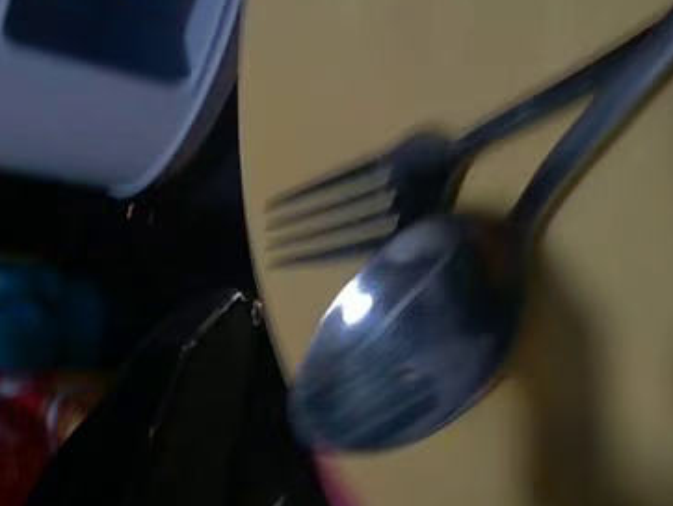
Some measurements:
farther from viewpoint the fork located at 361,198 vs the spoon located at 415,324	the fork
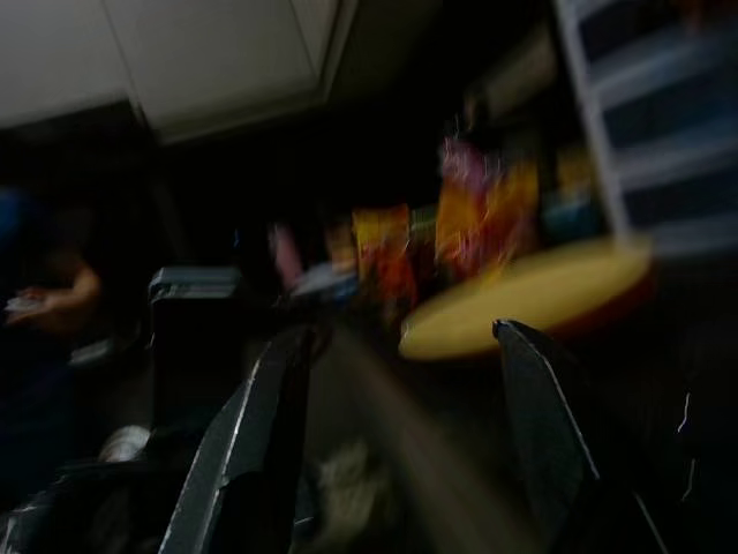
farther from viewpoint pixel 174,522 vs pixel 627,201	pixel 627,201
